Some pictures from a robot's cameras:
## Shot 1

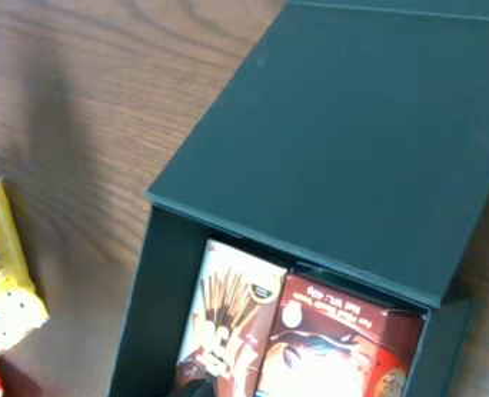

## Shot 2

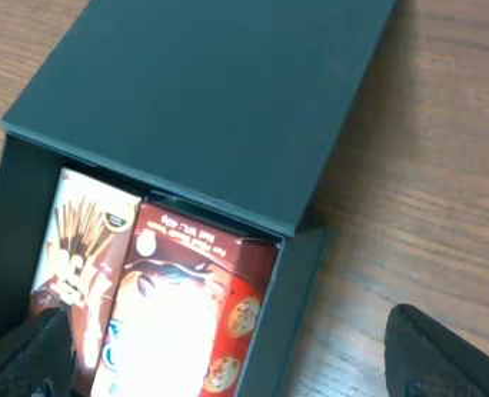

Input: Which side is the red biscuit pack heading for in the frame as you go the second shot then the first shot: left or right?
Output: right
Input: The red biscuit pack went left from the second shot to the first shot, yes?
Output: no
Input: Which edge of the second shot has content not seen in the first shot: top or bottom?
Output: bottom
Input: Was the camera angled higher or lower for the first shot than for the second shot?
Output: higher
